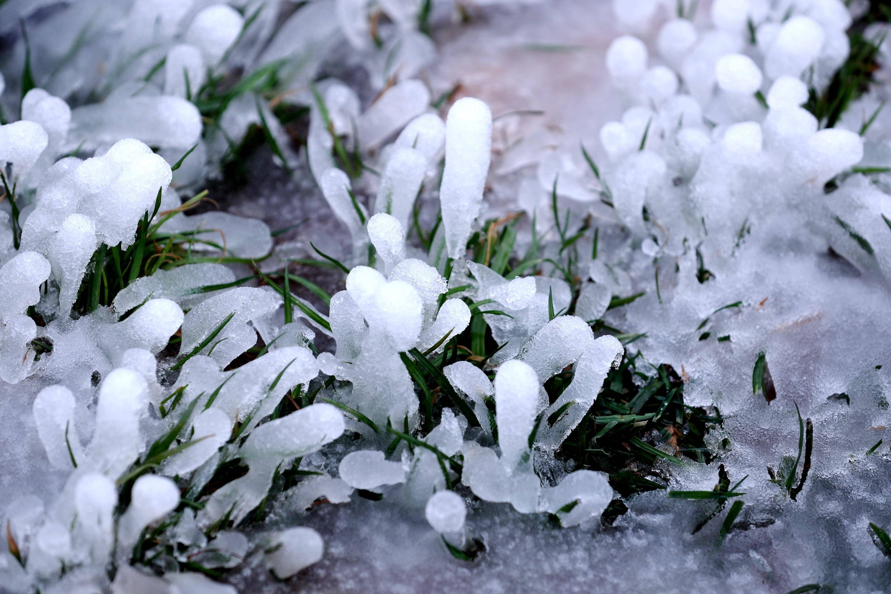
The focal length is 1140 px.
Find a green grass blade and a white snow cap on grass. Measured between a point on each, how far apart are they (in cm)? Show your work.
Green grass blade: pixel (204, 342), depth ≈ 32.8 cm
White snow cap on grass: pixel (464, 170), depth ≈ 33.5 cm
Offset across the image ≈ 9.1 cm
Depth offset = 33.5 - 32.8 = 0.7 cm
Total distance = sqrt(offset across the image^2 + depth offset^2) = sqrt(9.1^2 + 0.7^2) = 9.1 cm
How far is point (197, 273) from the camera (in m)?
0.345
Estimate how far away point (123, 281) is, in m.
0.343
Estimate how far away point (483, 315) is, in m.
0.344
